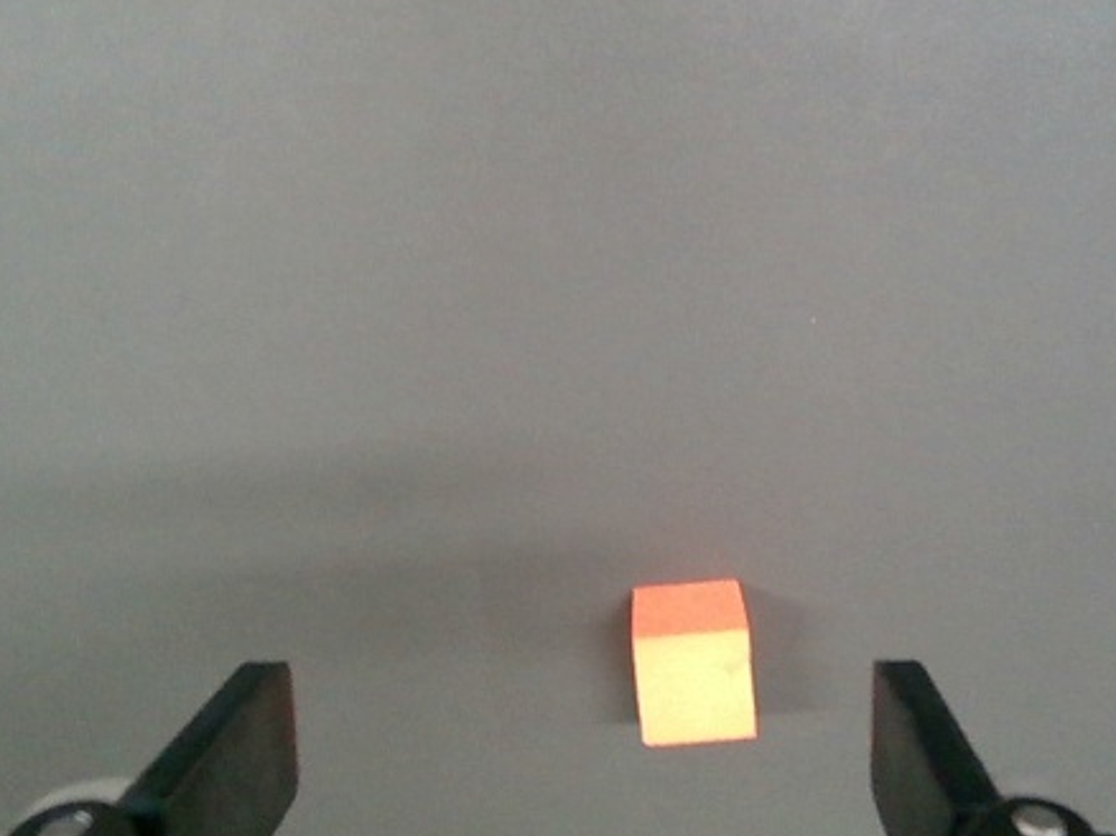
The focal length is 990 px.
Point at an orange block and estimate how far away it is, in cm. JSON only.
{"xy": [691, 635], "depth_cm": 51.0}
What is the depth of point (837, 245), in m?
0.526
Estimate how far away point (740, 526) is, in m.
0.559
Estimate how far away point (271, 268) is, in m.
0.534
